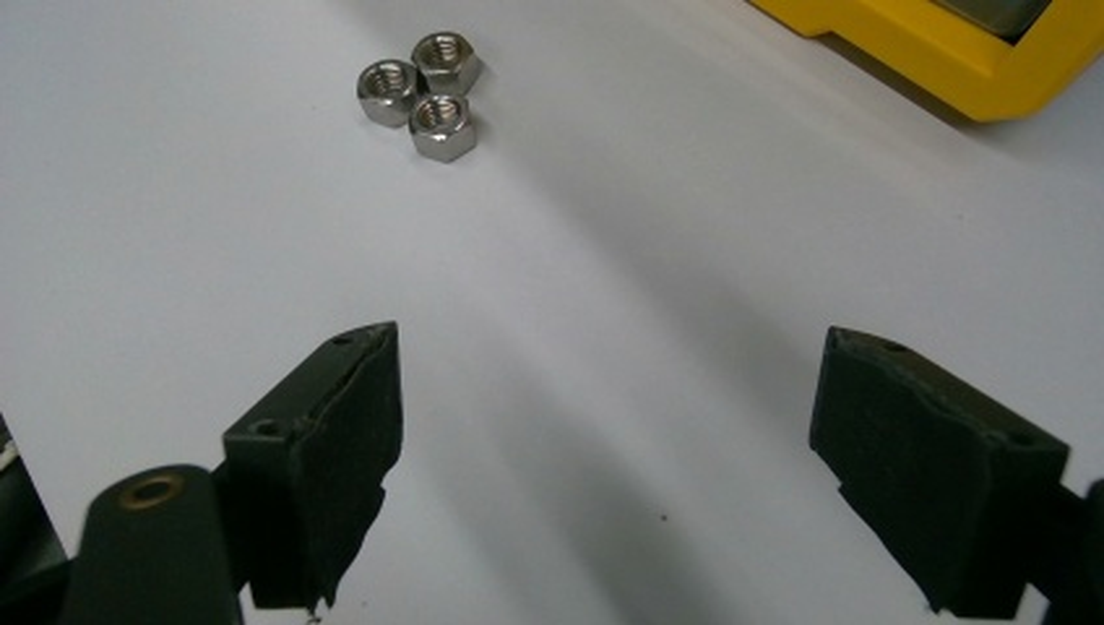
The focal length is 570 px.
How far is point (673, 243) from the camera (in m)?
0.175
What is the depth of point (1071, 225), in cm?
17.3
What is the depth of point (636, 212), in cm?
18.1
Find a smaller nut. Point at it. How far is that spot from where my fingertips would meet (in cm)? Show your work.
Where the fingertips would meet: at (595, 355), depth ≈ 11.2 cm
Smaller nut: at (389, 79), depth ≈ 20.5 cm
Forward = object depth - fingertip depth = 20.5 - 11.2 = 9.3 cm
Right of the fingertips ≈ -6.7 cm
Down from the fingertips ≈ -9.4 cm
Distance = sqrt(forward^2 + right^2 + down^2) = sqrt(9.3^2 + (-6.7)^2 + (-9.4)^2) = 14.8 cm
